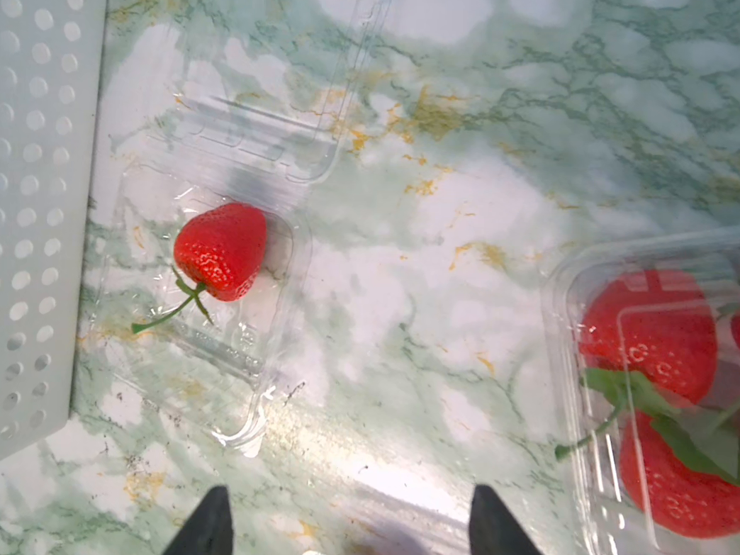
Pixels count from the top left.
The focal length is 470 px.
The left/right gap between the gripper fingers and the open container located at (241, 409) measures 50 mm to the left.
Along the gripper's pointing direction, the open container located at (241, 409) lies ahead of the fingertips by 118 mm.
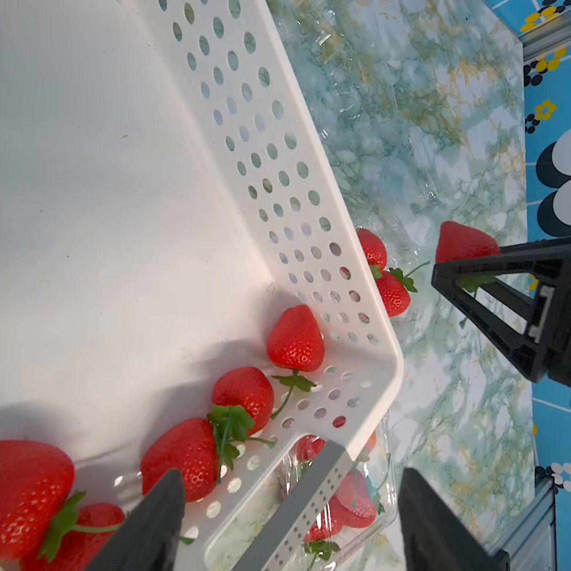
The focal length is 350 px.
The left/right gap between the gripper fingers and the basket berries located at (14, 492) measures 113 mm to the left.
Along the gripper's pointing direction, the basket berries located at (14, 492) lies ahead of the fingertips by 31 mm.
